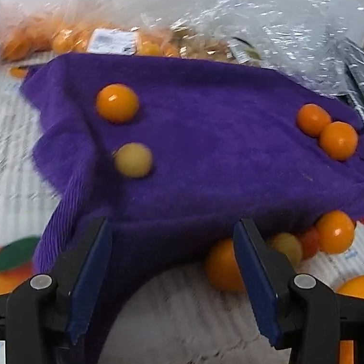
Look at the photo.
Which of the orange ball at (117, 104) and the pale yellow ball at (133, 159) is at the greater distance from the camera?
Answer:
the orange ball
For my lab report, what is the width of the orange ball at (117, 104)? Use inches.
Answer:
around 1.4 in
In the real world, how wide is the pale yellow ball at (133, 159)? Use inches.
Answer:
around 1.0 in
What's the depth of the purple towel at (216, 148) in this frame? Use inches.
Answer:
around 9.9 in
